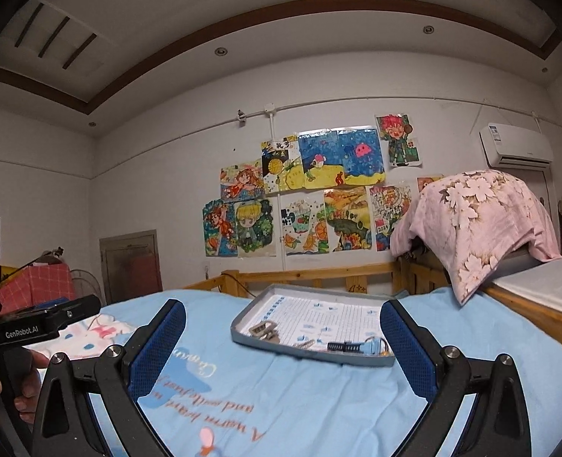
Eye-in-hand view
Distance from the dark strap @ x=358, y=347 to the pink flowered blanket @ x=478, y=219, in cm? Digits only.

47.5

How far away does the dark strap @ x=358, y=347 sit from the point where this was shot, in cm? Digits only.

36.9

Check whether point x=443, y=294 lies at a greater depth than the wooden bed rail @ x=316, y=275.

No

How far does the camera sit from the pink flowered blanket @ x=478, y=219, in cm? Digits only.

46.1

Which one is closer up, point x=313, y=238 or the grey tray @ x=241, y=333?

grey tray @ x=241, y=333

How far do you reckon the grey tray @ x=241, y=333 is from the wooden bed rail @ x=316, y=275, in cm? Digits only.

91.1

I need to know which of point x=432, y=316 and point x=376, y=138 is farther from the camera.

point x=376, y=138

